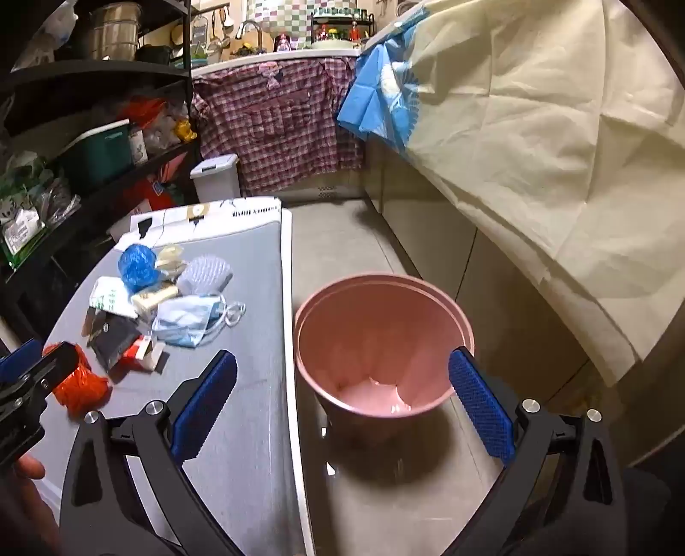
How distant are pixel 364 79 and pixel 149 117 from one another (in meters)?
0.785

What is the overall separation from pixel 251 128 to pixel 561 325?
4.254 feet

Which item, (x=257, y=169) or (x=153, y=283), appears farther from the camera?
(x=257, y=169)

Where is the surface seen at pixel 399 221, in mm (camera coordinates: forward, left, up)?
(832, -187, 194)

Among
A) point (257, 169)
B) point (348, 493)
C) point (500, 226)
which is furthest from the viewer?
point (257, 169)

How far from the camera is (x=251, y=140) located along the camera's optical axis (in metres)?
1.059

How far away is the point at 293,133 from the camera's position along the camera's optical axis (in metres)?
1.082

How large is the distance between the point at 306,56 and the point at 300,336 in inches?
47.58

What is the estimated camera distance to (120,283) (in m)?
0.309

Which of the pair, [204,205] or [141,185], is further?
[141,185]

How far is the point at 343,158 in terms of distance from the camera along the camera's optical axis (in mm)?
1176

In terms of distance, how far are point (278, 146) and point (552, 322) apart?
4.060 ft

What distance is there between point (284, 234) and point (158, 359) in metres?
0.311

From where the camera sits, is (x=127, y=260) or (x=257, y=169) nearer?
(x=127, y=260)

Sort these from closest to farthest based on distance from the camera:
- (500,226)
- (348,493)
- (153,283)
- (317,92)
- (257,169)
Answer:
(500,226)
(153,283)
(348,493)
(317,92)
(257,169)

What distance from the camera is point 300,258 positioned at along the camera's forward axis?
3.201ft

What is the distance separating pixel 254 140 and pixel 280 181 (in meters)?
0.251

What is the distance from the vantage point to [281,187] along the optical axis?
4.026ft

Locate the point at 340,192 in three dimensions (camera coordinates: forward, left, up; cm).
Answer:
(135.8, 1.2, 47.1)

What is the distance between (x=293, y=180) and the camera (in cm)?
122.0

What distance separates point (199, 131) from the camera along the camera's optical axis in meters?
0.978

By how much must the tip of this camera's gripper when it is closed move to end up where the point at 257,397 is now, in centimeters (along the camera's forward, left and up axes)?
(9.0, 8.0, -7.2)

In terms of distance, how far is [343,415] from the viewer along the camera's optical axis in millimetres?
281

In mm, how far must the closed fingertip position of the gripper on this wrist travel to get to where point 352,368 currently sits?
433

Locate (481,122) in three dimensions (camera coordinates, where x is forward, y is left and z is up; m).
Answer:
(0.281, -0.195, 0.220)

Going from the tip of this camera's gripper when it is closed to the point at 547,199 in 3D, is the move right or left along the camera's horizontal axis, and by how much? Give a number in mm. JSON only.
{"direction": "right", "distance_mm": 204}

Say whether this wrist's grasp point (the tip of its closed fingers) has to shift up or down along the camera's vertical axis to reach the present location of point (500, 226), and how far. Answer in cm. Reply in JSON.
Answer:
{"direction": "up", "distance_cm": 10.2}
